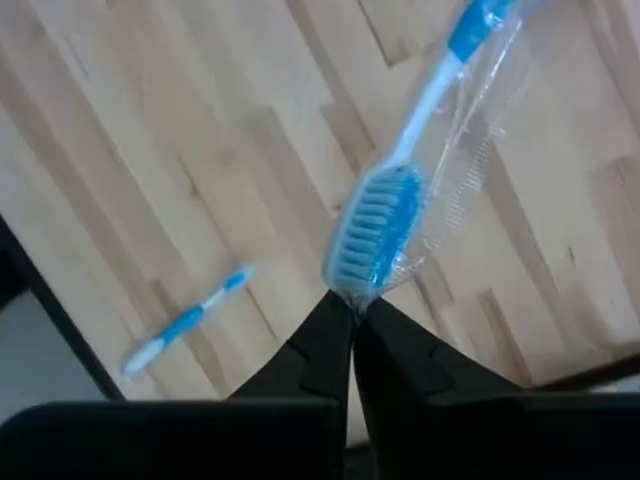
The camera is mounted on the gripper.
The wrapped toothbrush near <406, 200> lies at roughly 98 mm from the camera.
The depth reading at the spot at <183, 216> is 363 mm.
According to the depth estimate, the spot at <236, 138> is 336 mm from the camera.
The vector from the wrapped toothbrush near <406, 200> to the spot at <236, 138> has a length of 262 mm.
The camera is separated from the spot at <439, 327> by 354 mm.
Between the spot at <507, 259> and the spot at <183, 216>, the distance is 261 mm.
